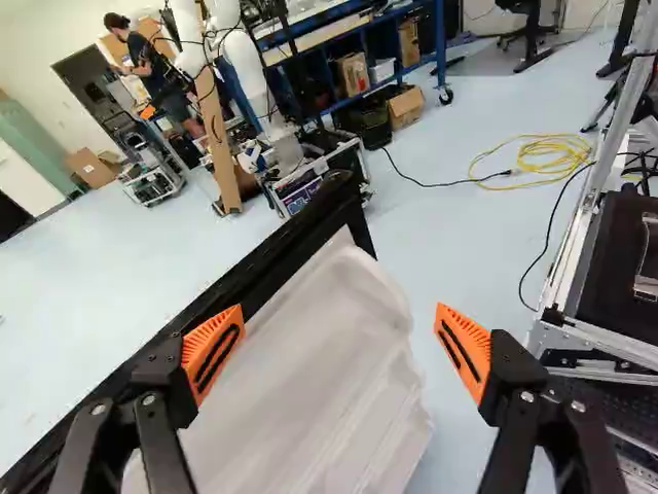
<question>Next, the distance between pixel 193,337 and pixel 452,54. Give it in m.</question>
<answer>4.899m</answer>
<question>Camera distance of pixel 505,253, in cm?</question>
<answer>108.3cm</answer>
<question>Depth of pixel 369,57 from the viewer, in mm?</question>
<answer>2060mm</answer>
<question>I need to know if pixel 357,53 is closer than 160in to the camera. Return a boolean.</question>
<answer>True</answer>
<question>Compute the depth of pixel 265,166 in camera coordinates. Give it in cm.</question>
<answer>131.8cm</answer>
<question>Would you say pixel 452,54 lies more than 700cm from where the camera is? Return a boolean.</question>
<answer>False</answer>
